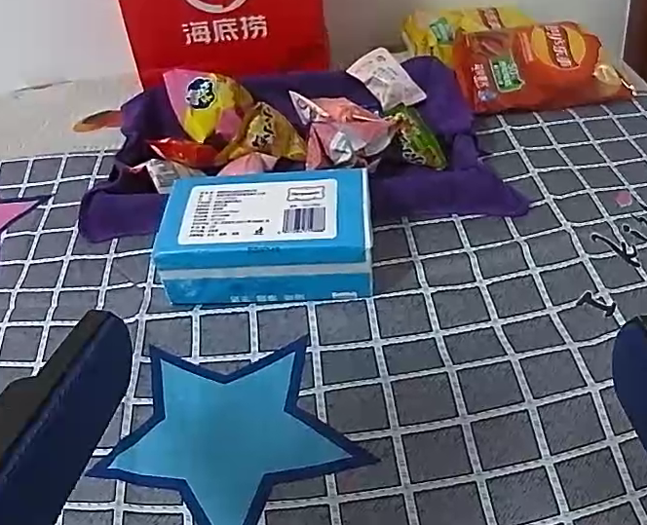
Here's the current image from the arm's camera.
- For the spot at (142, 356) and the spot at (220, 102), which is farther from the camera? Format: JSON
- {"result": "spot at (220, 102)"}
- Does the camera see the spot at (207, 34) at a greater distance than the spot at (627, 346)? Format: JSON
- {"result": true}
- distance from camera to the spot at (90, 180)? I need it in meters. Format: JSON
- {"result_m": 0.584}
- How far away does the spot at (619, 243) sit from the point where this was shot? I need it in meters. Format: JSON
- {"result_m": 0.446}
